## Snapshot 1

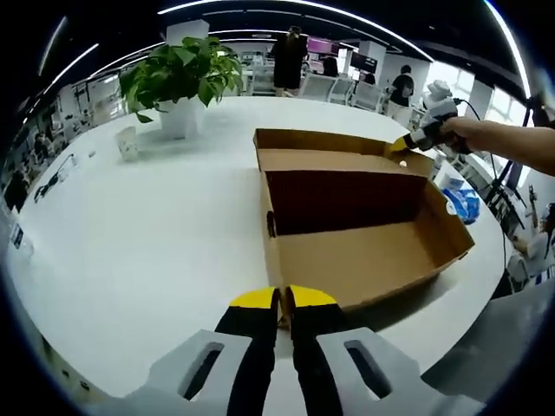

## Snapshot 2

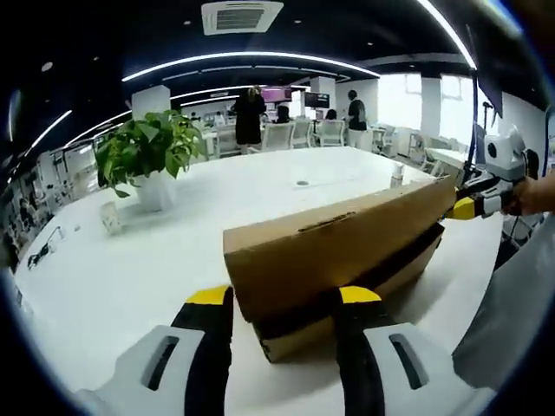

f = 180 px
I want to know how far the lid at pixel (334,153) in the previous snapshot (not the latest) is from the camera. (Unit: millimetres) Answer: 349
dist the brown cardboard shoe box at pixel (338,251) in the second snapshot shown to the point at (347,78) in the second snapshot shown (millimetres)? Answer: 7383
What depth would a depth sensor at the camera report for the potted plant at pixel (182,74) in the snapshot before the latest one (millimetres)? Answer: 289
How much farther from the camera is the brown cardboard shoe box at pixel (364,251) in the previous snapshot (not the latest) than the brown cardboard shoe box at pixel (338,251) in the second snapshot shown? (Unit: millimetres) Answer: 131
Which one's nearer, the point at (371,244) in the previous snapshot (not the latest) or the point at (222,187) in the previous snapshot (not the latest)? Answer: point at (371,244) in the previous snapshot (not the latest)
